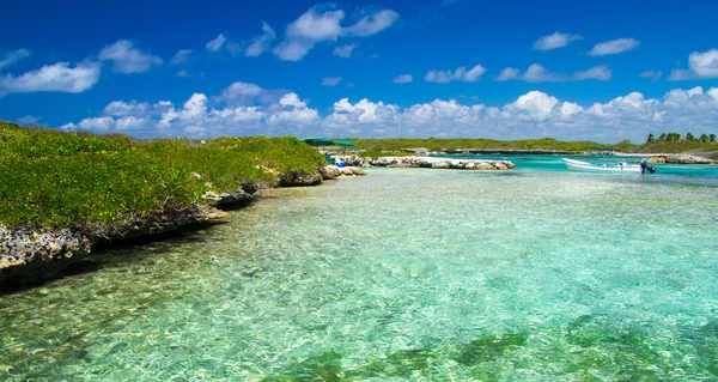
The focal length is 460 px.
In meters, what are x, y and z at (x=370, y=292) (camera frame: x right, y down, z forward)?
(0.22, 1.94, 8.73)

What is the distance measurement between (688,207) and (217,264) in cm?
2086

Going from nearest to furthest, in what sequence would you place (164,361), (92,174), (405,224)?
1. (164,361)
2. (92,174)
3. (405,224)

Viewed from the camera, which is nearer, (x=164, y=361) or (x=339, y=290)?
(x=164, y=361)

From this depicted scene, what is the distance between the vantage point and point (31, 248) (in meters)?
9.12

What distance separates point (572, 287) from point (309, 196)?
16.9m

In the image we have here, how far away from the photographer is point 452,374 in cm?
572

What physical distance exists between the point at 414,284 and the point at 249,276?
347 cm

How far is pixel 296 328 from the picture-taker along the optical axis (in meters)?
7.07

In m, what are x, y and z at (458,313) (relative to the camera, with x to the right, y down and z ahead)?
(1.69, 2.06, 7.74)

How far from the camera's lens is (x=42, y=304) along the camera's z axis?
7.84 m

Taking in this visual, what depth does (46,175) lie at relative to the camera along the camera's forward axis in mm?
11188

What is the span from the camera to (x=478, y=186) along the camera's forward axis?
106ft

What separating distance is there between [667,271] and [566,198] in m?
15.0

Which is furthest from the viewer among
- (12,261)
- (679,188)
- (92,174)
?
(679,188)

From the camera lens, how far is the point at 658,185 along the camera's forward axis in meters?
34.2

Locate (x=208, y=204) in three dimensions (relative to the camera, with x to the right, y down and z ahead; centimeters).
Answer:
(-504, 44, 1538)

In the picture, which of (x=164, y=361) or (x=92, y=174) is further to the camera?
(x=92, y=174)

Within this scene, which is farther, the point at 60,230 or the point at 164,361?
the point at 60,230

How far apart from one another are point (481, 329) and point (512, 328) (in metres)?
0.50

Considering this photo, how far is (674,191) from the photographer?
29422mm

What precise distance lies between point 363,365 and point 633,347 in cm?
382

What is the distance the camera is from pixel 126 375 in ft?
18.4
